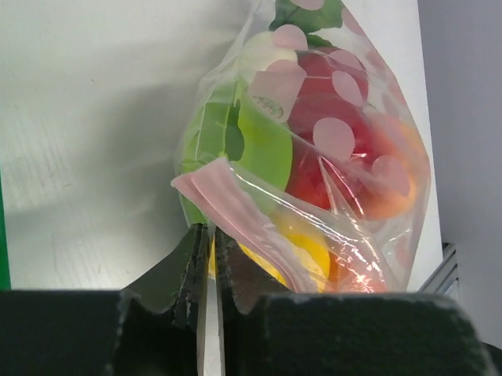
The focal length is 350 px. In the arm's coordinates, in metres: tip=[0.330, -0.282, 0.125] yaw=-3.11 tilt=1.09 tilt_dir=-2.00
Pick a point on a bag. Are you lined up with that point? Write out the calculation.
Bag: at (302, 161)
Going straight down, the gripper lands at: (212, 232)
Offset right in the picture ≈ 0.051 m
Offset up in the picture ≈ 0.033 m
Picture right, in the arm's axes = (cos(yaw), sin(yaw)) = (cos(-3.11), sin(-3.11)) = (-1.000, -0.032)
Picture up, in the arm's axes = (-sin(yaw), cos(yaw)) = (0.032, -1.000)
Move = offset right × picture right + offset up × picture up = 0.051 × (-1.000, -0.032) + 0.033 × (0.032, -1.000) = (-0.050, -0.035) m
New position = tip + move = (0.330, -0.282) + (-0.050, -0.035) = (0.280, -0.317) m
Distance to move = √((-0.050)² + (-0.035)²) = 0.061 m
Lined up (within 0.02 m)? 0.061 ≥ 0.02, so no
